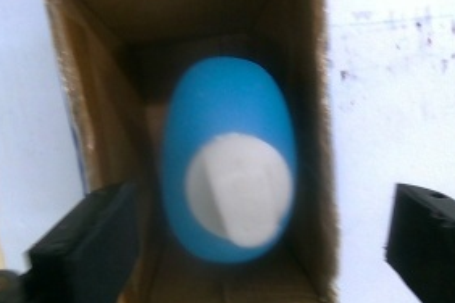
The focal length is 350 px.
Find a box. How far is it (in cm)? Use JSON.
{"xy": [133, 31], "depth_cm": 21.6}
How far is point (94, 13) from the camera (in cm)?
17.0
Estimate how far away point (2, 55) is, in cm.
28.2
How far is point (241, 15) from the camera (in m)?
0.221
